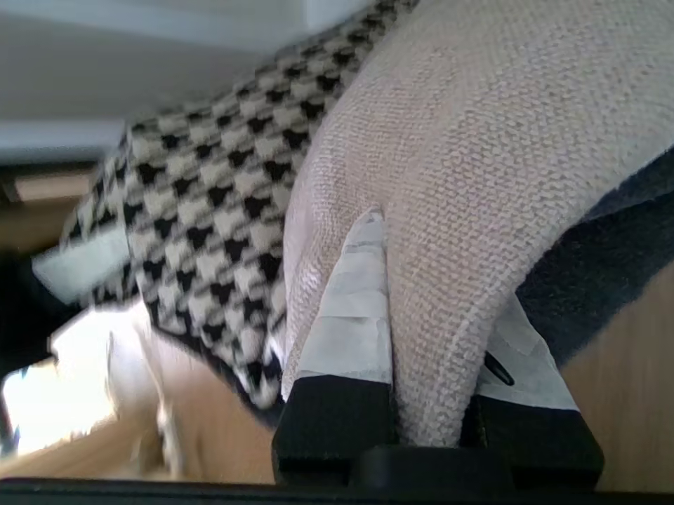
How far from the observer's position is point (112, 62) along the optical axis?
18.32 inches

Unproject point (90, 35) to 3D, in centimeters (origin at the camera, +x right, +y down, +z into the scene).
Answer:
(-23.8, -21.0, 45.2)

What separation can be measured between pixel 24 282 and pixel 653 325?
56.9 cm

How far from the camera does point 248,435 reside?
1147mm

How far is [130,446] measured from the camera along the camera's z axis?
1.427 m

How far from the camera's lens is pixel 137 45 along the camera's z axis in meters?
0.479

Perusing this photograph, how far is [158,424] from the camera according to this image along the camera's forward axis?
153.2cm

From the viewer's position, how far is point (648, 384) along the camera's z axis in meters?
0.489

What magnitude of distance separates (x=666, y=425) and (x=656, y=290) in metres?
0.160

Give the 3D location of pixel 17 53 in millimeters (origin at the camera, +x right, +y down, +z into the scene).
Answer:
(-277, -173, 411)

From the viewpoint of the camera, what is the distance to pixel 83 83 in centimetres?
44.7

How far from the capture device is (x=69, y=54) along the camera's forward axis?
43.9 centimetres

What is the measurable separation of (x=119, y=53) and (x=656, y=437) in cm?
72.2

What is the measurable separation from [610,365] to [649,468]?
132mm

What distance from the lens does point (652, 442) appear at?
1.634 ft

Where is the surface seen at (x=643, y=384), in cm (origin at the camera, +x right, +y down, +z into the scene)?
(35.4, 15.2, 49.2)
